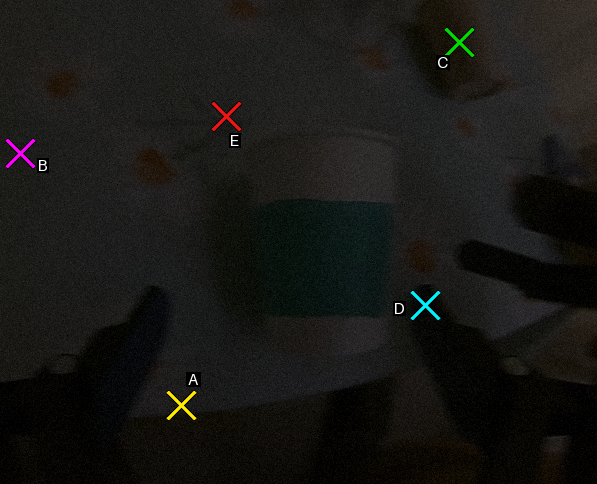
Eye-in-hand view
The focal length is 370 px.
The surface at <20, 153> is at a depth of 5.9 in.
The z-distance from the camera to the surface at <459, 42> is 9.7 in.
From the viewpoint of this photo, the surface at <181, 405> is 6.4 in away.
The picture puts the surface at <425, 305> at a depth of 4.2 in.
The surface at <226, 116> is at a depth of 7.9 in.
